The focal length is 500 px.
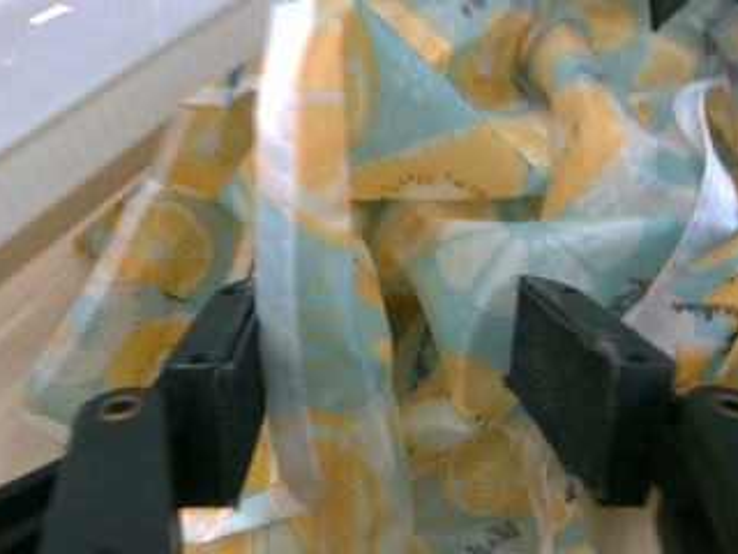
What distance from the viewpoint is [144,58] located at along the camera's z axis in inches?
7.71

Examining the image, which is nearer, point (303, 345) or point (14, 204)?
point (303, 345)

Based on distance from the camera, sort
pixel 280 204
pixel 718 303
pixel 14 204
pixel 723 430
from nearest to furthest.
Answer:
pixel 723 430 < pixel 280 204 < pixel 718 303 < pixel 14 204

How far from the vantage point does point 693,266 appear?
12.8 cm

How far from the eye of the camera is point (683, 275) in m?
0.125

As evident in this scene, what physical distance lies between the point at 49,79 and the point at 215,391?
26.7cm

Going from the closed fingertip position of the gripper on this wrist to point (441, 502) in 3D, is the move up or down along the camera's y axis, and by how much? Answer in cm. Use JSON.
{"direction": "down", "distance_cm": 6.3}

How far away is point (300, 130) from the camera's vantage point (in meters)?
0.082

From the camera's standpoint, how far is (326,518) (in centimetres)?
9.3

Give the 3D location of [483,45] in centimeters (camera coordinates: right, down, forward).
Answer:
(4.1, -8.4, 18.2)

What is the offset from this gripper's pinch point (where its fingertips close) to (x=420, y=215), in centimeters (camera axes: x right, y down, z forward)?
(0.8, -2.3, 1.7)

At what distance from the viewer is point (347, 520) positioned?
9.2 cm

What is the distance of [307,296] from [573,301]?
0.046m

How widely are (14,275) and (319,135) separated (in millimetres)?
207

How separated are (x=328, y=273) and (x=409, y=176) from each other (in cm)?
5.4

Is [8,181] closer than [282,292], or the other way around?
[282,292]

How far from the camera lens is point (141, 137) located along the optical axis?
0.215 meters

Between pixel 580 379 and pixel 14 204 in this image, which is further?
pixel 14 204

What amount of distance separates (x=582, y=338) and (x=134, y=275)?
15.7 cm

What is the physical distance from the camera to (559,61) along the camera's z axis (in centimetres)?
16.8

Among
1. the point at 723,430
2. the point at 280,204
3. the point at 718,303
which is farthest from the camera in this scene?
the point at 718,303

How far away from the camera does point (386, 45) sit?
99 millimetres

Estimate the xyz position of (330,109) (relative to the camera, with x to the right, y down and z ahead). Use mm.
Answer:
(-6, -28, 84)

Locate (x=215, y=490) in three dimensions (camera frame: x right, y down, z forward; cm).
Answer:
(-2.2, 3.1, 7.1)

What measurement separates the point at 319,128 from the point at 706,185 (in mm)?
106

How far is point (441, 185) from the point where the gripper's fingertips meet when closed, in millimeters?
38

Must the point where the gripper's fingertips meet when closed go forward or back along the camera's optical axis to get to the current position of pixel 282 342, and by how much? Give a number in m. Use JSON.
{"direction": "back", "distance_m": 0.028}
